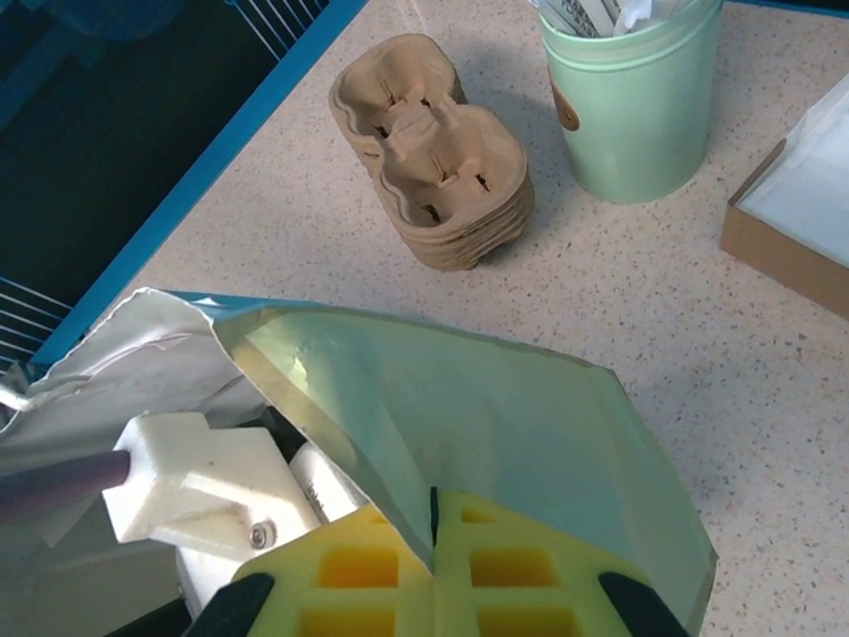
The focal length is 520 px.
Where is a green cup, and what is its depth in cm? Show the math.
Position in the image: (629, 100)
Edge pixels: (558, 114), (709, 96)
Size in pixels = sqrt((709 - 558)**2 + (114 - 96)**2) = 152 px
Actual size ~ 9.8 cm
Depth = focal length * actual size / size in pixels = 520 * 9.8 / 152 = 33.5 cm
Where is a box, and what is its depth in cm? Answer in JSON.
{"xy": [796, 232], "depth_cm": 31.0}
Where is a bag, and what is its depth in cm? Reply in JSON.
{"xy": [519, 425], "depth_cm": 12.1}
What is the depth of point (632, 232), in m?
0.402
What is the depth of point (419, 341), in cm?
11.0
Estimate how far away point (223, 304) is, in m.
0.086
